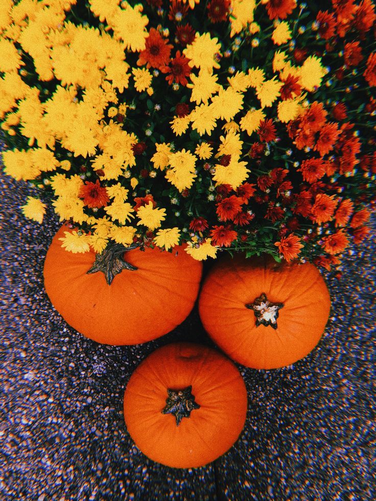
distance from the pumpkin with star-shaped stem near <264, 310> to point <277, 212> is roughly 0.173 m
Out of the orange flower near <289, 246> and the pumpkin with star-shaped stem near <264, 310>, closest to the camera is the orange flower.
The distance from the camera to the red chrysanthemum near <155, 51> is 0.452 m.
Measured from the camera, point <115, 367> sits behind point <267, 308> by 0.163 m.
